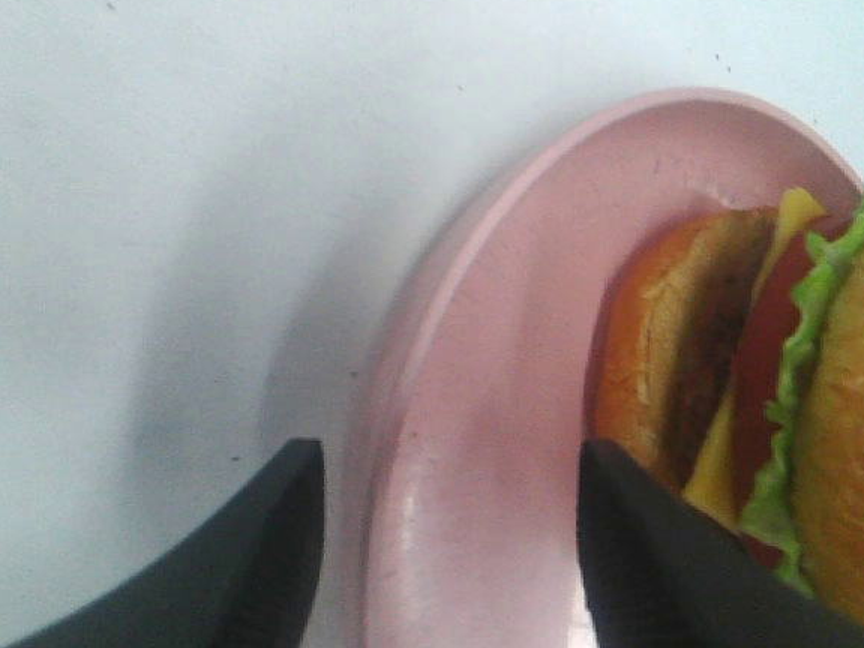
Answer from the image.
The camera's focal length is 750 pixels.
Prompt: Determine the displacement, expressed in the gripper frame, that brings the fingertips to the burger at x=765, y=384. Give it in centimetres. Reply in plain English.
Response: I'd say 6.4 centimeters right, 0.0 centimeters up and 3.5 centimeters forward.

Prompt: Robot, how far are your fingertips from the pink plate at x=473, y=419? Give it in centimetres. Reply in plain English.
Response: Something like 5.8 centimeters.

